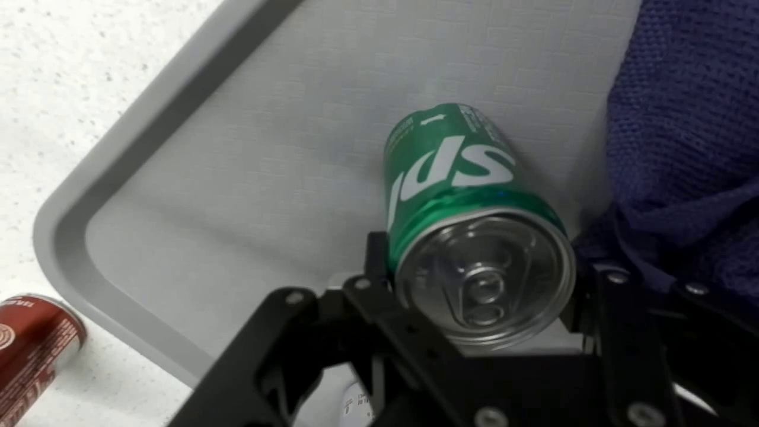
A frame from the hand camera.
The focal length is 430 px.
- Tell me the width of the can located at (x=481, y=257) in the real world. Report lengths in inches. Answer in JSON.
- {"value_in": 2.1}
